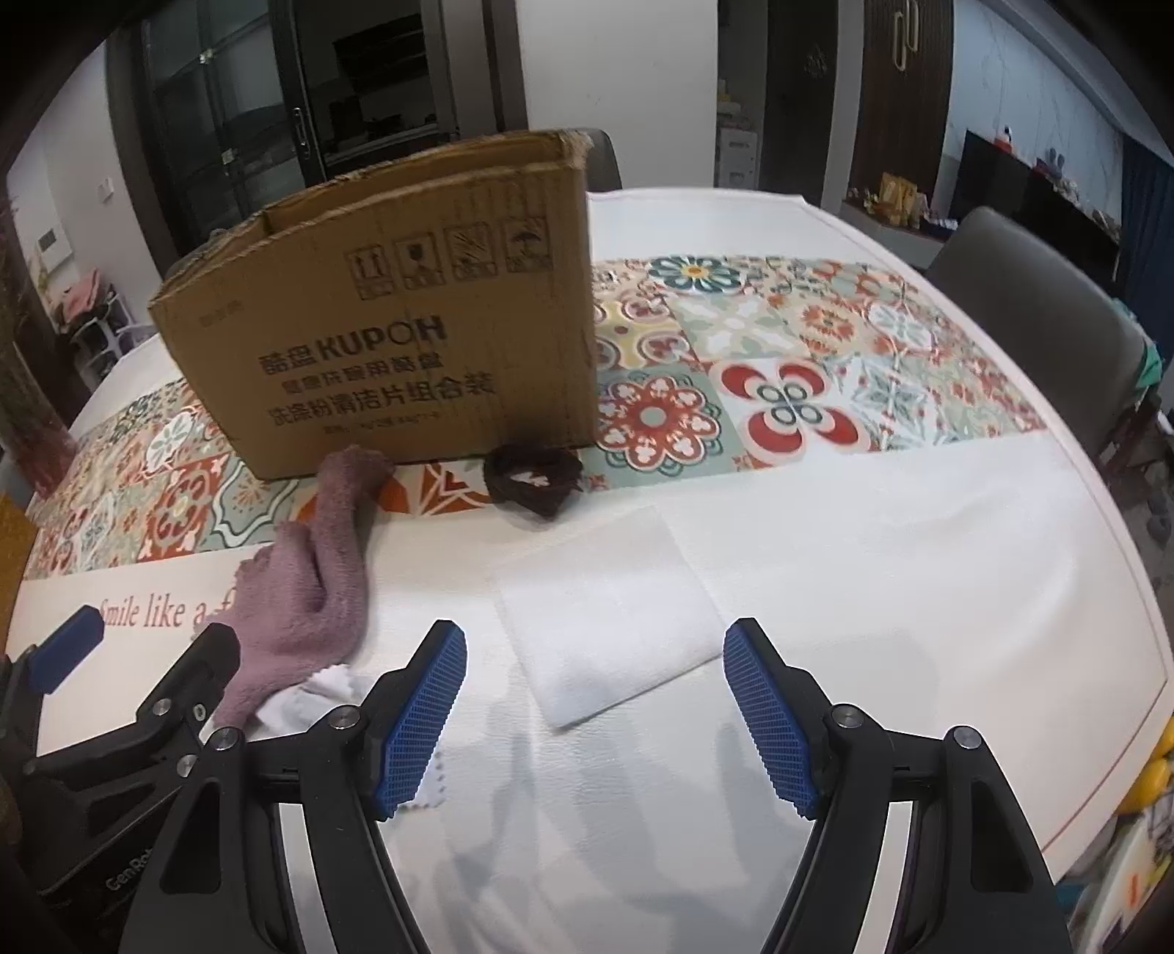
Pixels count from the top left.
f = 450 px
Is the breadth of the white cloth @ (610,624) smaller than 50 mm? no
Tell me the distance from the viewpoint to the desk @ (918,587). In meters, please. About 0.186 m from the camera.
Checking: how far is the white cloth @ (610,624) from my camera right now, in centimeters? 18.8 cm, roughly.
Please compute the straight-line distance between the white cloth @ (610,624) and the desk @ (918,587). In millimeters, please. About 159 mm apart.
